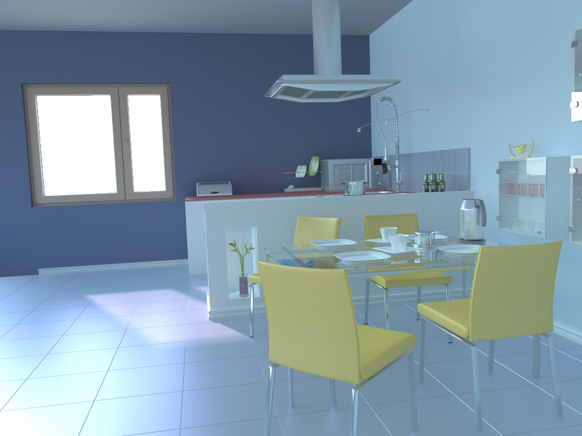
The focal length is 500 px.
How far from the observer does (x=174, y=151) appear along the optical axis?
5450 millimetres

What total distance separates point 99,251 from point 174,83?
198 cm

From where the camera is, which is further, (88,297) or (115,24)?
(115,24)

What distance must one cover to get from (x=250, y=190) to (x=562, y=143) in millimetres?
3444

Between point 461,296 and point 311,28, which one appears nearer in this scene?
point 461,296

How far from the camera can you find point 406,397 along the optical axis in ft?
7.17

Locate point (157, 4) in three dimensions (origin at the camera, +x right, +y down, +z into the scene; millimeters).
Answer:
(-1175, -1887, 4444)

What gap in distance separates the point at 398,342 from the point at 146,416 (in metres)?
1.10

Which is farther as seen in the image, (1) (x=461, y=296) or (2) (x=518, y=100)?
(1) (x=461, y=296)

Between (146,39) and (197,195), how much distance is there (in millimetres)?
1732

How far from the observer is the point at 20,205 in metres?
5.21

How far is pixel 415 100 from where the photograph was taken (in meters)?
4.65

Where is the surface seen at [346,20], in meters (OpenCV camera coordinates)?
(0.56, -2.01, 5.12)

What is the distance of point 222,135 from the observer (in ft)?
18.1

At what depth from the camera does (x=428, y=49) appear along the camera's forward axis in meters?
4.34

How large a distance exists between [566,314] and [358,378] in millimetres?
1871

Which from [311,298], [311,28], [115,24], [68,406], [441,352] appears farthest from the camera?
[311,28]

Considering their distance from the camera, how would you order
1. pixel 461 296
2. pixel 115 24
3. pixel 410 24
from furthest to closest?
pixel 115 24
pixel 410 24
pixel 461 296

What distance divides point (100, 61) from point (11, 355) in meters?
3.39

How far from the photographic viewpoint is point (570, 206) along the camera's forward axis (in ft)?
8.39

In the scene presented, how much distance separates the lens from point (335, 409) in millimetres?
2100

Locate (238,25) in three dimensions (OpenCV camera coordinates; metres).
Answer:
(-0.54, -1.98, 5.17)

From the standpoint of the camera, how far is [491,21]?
341 cm
